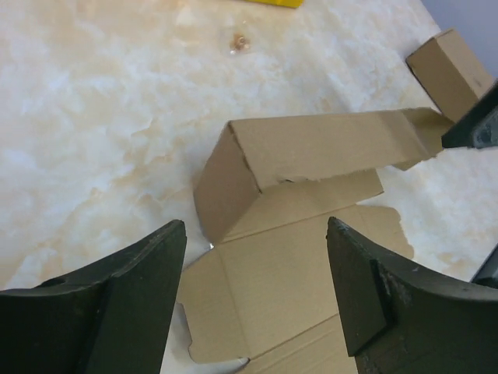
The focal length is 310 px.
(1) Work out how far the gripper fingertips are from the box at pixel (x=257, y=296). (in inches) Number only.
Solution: 4.8
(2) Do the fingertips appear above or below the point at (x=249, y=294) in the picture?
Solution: above
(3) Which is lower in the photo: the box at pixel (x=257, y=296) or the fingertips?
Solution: the box at pixel (x=257, y=296)
